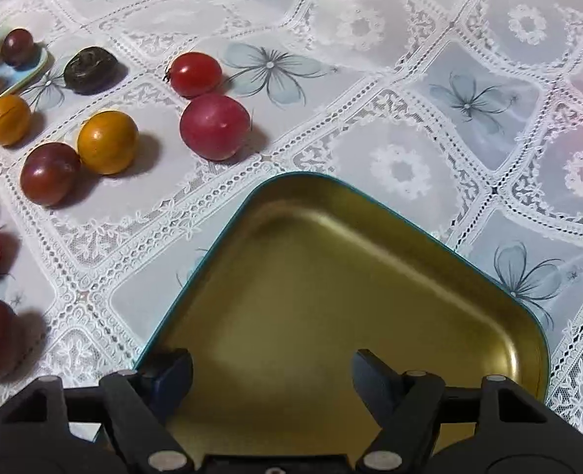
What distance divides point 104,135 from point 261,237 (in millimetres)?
106

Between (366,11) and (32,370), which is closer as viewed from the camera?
(32,370)

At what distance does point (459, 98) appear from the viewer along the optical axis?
30.9 cm

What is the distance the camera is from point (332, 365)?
0.177 m

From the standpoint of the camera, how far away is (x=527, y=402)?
6.7 cm

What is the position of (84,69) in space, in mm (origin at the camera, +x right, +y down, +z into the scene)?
(-149, -127, 222)

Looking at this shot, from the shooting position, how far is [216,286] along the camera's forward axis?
7.18 inches

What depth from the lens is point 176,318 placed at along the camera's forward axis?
16.6cm

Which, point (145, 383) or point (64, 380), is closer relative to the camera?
point (145, 383)

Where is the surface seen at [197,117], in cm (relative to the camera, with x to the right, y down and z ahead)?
(-5.3, -6.9, 19.9)

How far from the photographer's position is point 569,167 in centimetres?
24.9

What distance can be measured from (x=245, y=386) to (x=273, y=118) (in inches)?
6.76

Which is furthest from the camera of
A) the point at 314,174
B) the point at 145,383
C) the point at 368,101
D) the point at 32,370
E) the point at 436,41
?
the point at 436,41

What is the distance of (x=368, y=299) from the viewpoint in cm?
19.7

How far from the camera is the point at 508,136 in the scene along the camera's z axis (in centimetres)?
29.8

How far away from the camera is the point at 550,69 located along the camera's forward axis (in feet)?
0.875

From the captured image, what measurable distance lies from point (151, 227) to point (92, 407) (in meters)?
0.126

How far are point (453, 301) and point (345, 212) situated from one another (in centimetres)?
8.6

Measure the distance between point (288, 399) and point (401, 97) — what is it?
0.801ft

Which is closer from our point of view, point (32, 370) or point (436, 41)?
point (32, 370)

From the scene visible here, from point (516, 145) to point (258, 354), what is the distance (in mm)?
288

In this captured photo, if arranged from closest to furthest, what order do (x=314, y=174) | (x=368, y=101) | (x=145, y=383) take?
(x=145, y=383)
(x=314, y=174)
(x=368, y=101)

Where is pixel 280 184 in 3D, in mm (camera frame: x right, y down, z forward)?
(-6, -29, 203)
